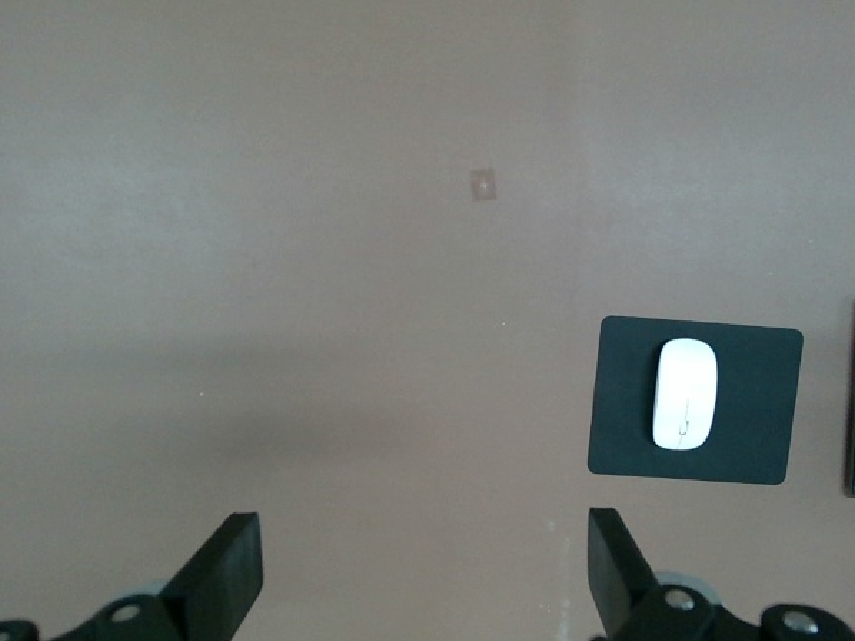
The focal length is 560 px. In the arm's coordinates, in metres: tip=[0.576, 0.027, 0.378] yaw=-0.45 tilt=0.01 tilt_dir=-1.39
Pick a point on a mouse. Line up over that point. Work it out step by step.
Mouse: at (688, 365)
Where the gripper would land: (449, 336)
Error right in the image ≈ 0.233 m
Error up in the image ≈ -0.031 m
Image right, in the arm's axes = (cos(yaw), sin(yaw)) = (cos(-0.45), sin(-0.45)) = (0.900, -0.435)
Image up, in the arm's axes = (-sin(yaw), cos(yaw)) = (0.435, 0.900)
Move = error right × image right + error up × image up = 0.233 × (0.900, -0.435) + (-0.031) × (0.435, 0.900) = (0.196, -0.129) m
Goal = tip + move = (0.576, 0.027) + (0.196, -0.129) = (0.772, -0.102) m
Distance to move = √(0.196² + (-0.129)²) = 0.235 m
Lined up to begin with (within 0.02 m)? 0.235 ≥ 0.02, so no
